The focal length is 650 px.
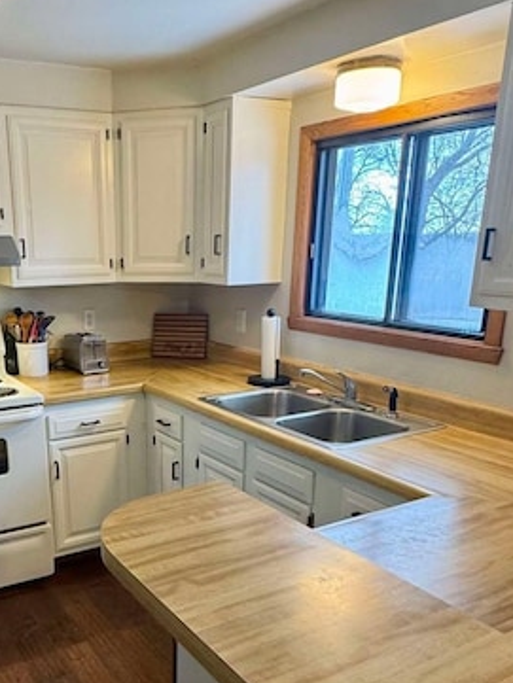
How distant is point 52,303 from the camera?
340 cm

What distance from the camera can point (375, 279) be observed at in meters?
2.96

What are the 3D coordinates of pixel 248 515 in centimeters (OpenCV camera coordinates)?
(-2, 39, 139)

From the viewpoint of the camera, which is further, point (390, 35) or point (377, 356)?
point (377, 356)

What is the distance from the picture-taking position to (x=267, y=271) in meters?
3.26

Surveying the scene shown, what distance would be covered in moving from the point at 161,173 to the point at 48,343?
1013mm

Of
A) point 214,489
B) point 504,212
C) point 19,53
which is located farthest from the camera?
point 19,53

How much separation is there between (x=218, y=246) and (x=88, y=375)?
2.93ft

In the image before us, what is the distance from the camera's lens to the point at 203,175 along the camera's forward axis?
3232mm

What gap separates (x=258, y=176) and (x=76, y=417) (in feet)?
4.55

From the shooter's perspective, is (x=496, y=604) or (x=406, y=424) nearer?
(x=496, y=604)

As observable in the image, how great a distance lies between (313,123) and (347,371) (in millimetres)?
1110

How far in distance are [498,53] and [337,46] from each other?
518mm

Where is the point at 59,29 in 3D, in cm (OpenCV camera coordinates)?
(-79, -117, 264)

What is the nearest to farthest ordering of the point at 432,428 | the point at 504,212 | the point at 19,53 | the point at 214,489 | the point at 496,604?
1. the point at 496,604
2. the point at 214,489
3. the point at 504,212
4. the point at 432,428
5. the point at 19,53

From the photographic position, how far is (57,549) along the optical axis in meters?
2.90

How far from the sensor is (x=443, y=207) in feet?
8.95

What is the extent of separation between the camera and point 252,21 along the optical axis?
8.99 feet

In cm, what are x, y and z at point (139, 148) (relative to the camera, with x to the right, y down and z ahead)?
(-61, -90, 330)

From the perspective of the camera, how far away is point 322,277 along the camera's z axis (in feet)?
10.6

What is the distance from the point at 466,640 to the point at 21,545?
2.27 metres

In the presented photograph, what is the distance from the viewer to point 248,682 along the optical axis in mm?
840

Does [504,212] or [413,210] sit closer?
[504,212]
